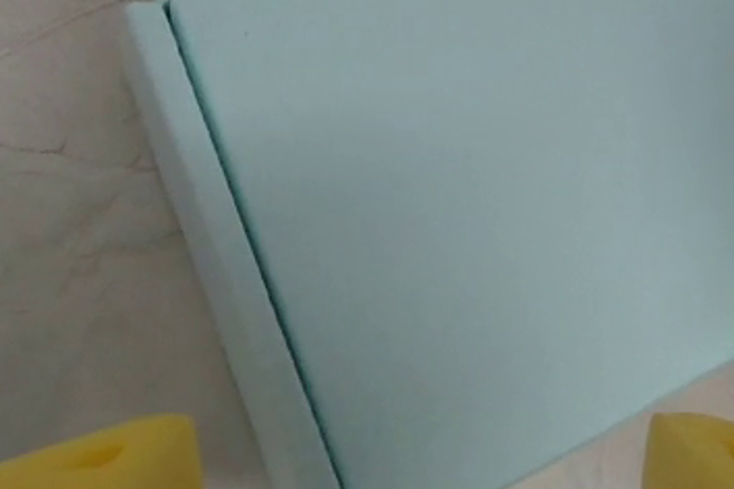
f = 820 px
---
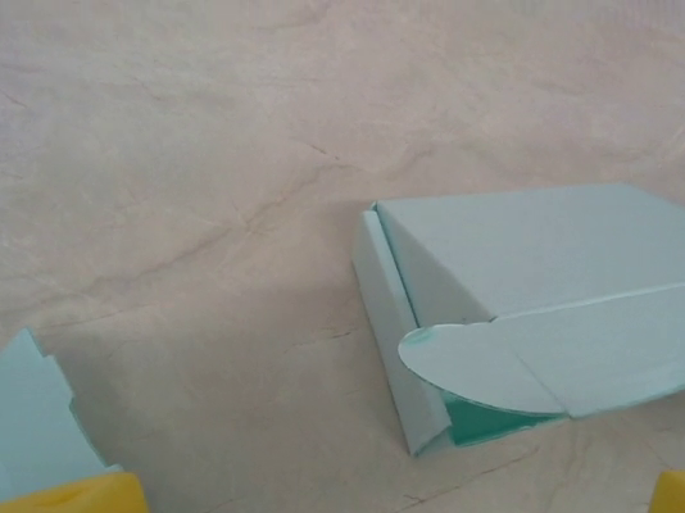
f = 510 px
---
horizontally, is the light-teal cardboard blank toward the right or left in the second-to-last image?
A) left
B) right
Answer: B)
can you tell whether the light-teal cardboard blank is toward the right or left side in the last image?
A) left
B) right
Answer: A)
